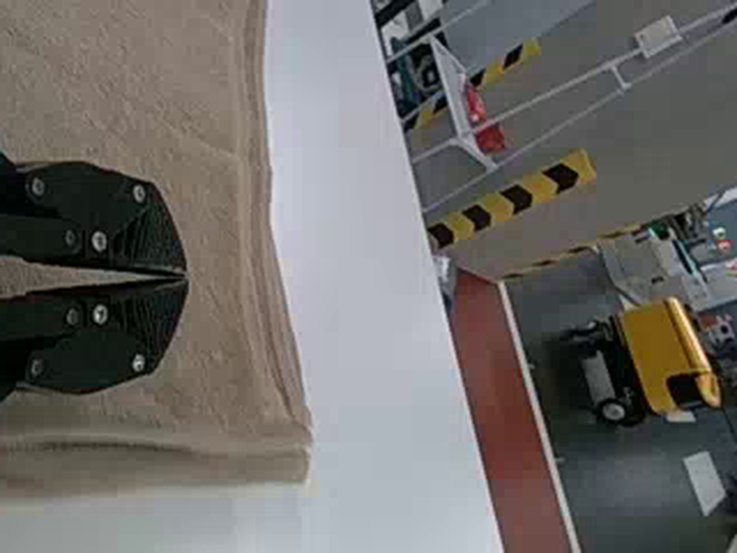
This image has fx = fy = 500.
Checking: how far is the surface at column 551, row 323 from my camera right now?
(A) 3.63 m (B) 19.61 m (C) 6.37 m (D) 11.18 m
A
From the camera's point of view, is the surface at column 627, row 326 or the surface at column 542, row 413 farther away?
(A) the surface at column 542, row 413 (B) the surface at column 627, row 326
B
Which lies at the greater depth: the surface at column 664, row 438 or the surface at column 581, row 482?
(A) the surface at column 581, row 482 (B) the surface at column 664, row 438
B
Which is nearer to us in this shot, the surface at column 233, row 459 or the surface at column 277, row 330?
(A) the surface at column 277, row 330 (B) the surface at column 233, row 459
B
How far apart are the surface at column 542, row 413 and the surface at column 581, row 482 in real space, point to point?
(A) 0.88 m (B) 0.50 m
B
Taking depth into account, what's the distance between the surface at column 277, row 330 and the surface at column 551, row 323?
(A) 13.53 m (B) 3.62 m (C) 7.00 m
B
